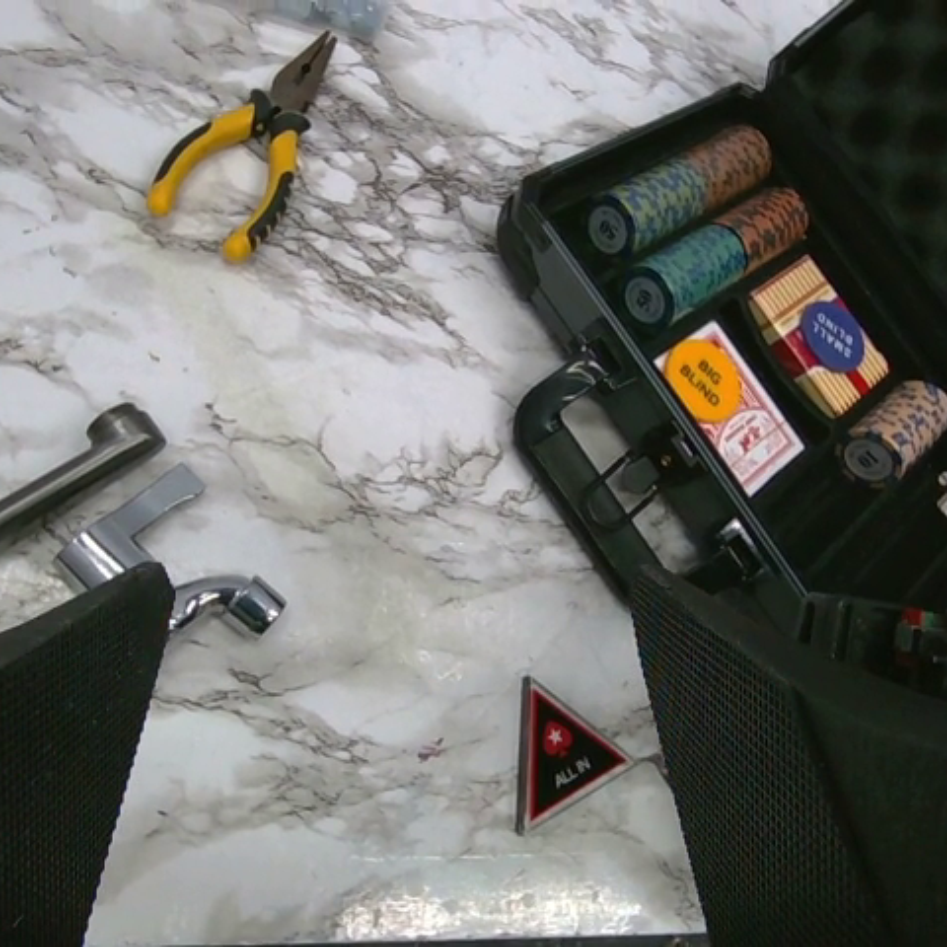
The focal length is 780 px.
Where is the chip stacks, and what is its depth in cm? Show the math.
Position in the image: (685, 198)
Endpoints: (662, 160), (693, 217)
Span in pixels = sqrt((693 - 662)**2 + (217 - 160)**2) = 65 px
Physical span ~ 3.7 cm
Depth = focal length * physical span / span in pixels = 780 * 3.7 / 65 = 44.4 cm
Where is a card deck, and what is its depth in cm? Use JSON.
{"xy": [754, 425], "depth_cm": 43.4}
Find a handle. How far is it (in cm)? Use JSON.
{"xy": [565, 470], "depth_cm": 39.0}
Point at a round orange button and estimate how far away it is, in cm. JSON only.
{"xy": [695, 369], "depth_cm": 42.5}
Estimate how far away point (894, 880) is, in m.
0.067
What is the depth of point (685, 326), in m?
0.440
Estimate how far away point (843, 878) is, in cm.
7.5
